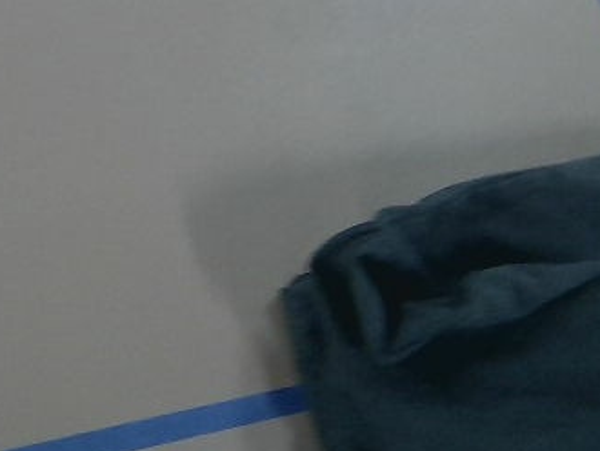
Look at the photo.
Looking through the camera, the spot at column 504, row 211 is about 33.2 centimetres away.
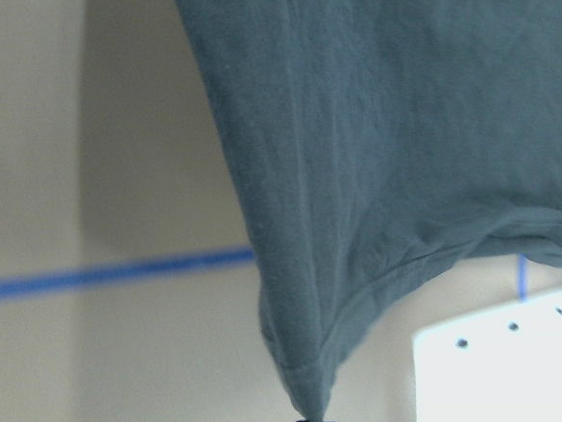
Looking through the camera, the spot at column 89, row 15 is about 22.6 centimetres away.
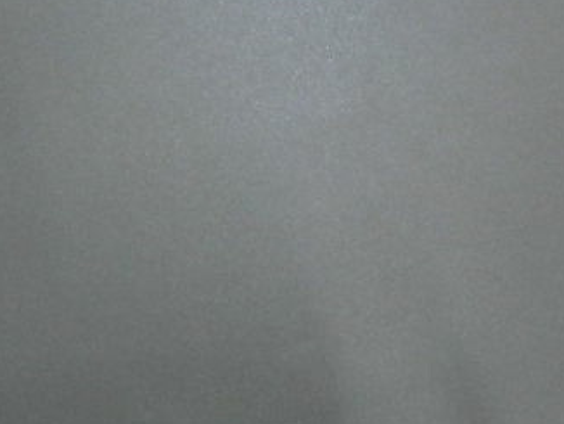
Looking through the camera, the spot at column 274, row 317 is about 22.2 centimetres away.
